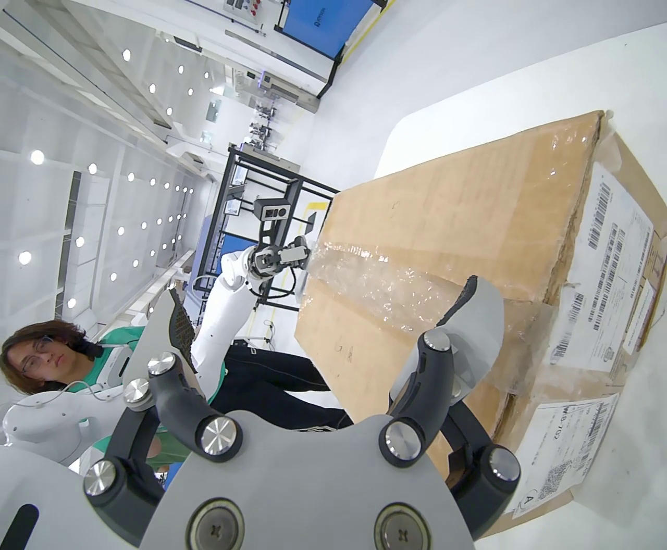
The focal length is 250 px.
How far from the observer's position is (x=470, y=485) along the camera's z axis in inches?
2.41

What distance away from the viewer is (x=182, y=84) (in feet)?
15.41

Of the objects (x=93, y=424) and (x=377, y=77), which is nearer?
(x=93, y=424)

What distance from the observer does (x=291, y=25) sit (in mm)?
3290

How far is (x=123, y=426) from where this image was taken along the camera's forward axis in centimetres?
7.1

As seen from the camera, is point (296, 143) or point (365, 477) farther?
point (296, 143)

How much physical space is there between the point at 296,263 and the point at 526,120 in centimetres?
39.9

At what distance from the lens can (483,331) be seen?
8.3 centimetres

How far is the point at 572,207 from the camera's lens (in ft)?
0.34

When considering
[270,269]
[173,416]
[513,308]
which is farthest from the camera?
[270,269]

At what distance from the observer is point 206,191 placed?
548.9 centimetres

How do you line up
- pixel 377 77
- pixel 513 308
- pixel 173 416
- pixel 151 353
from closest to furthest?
pixel 173 416 < pixel 151 353 < pixel 513 308 < pixel 377 77

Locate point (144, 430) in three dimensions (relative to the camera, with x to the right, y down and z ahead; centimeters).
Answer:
(-5.1, 4.8, 7.2)

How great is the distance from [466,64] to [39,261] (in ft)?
17.87

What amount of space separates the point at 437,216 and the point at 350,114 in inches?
128.56

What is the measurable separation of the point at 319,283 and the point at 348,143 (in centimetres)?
282.6

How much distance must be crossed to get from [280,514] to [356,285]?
0.24 m

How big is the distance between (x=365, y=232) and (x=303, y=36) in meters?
4.59

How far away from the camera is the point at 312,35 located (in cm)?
338.0

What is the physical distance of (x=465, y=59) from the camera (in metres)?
1.33

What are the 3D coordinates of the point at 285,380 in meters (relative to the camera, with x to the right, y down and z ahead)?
(-0.138, 0.500, 1.105)

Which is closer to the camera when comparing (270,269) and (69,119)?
(270,269)

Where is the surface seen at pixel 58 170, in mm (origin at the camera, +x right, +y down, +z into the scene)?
(-3711, -1425, 3439)
